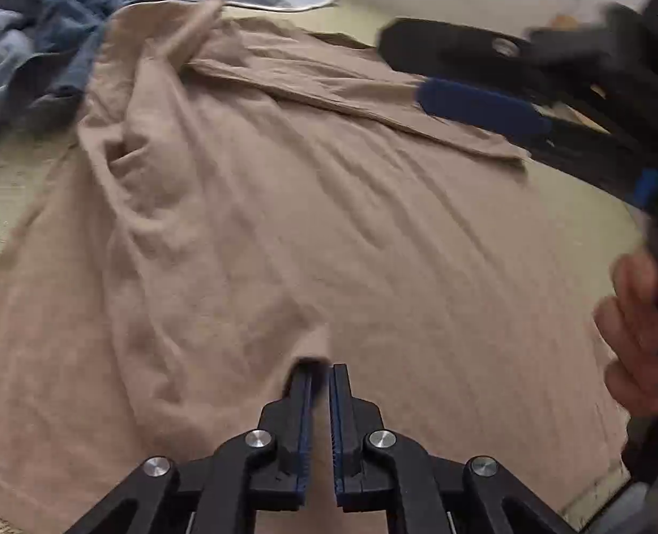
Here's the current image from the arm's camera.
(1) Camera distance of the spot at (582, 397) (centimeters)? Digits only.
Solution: 22.0
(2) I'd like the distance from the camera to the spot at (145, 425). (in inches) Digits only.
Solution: 4.8
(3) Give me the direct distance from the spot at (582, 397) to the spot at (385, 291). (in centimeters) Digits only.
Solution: 22.5
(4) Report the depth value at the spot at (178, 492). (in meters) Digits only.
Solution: 0.056
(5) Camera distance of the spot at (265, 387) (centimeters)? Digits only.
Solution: 15.6
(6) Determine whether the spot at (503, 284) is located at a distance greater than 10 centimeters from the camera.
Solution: Yes.
